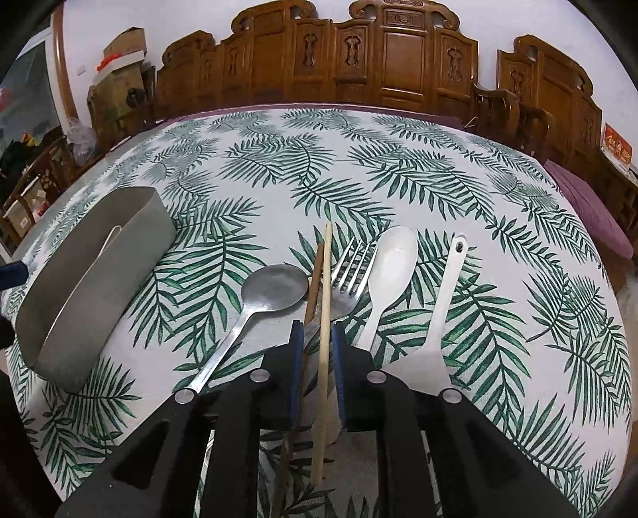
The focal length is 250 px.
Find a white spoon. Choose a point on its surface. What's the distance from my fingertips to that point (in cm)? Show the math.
Where the fingertips would meet: at (319, 336), depth ≈ 12.9 cm
White spoon: at (397, 249), depth ≈ 17.0 cm
Ahead = object depth - fingertip depth = 17.0 - 12.9 = 4.1 cm
Right of the fingertips ≈ 5.7 cm
Down from the fingertips ≈ -5.1 cm
Total distance = sqrt(ahead^2 + right^2 + down^2) = sqrt(4.1^2 + 5.7^2 + (-5.1)^2) = 8.7 cm
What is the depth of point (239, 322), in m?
0.16
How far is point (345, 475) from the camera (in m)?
0.09
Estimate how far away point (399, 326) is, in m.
0.15
